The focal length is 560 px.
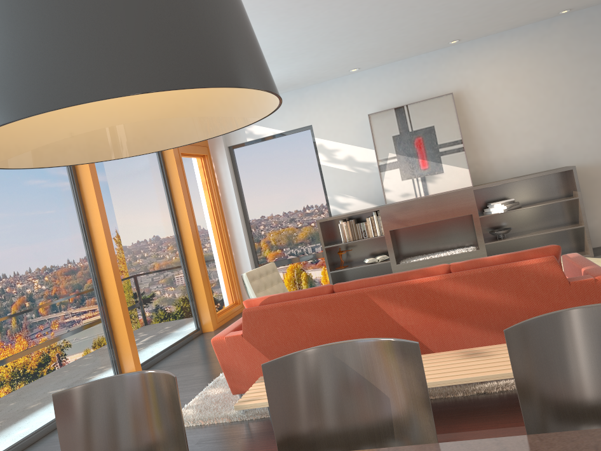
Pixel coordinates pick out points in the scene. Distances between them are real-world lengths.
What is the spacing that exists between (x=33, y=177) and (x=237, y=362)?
2.75 metres

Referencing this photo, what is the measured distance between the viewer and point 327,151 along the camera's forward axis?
851 cm

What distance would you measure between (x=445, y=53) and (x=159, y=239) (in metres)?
4.71

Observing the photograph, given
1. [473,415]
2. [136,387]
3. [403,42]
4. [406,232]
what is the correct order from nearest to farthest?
[136,387] < [473,415] < [403,42] < [406,232]

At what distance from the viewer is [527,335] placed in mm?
1550

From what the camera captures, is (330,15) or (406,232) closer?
(330,15)

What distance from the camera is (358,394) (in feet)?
5.67

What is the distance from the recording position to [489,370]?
297 centimetres

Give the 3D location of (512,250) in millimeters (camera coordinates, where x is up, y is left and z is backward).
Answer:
(-346, -2925, -7832)

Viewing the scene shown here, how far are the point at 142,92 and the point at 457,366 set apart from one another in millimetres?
2779

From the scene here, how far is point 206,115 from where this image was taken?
127cm

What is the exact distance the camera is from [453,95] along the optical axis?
7.99 metres

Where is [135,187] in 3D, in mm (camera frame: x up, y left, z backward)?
(460, 2016, -6827)

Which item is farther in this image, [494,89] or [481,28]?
[494,89]

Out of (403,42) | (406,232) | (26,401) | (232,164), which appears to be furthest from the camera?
(232,164)

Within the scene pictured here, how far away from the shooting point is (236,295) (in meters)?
8.75

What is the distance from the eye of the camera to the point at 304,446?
171 cm

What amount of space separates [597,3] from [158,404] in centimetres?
779

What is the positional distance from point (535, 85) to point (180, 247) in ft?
17.4

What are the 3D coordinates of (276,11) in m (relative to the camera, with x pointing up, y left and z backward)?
(1.91, 0.22, -5.01)

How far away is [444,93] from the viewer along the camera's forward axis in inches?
316

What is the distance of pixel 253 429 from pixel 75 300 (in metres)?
2.52

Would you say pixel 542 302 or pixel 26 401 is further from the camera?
pixel 26 401
